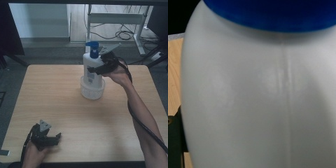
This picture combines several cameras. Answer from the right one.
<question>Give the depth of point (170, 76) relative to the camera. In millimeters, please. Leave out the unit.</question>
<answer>365</answer>
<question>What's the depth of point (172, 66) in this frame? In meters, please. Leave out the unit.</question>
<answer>0.388</answer>
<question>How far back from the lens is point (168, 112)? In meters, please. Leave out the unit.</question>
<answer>0.306</answer>
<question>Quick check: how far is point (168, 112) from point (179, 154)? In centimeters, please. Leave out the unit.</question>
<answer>29.9</answer>
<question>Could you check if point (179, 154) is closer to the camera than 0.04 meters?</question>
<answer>Nope</answer>
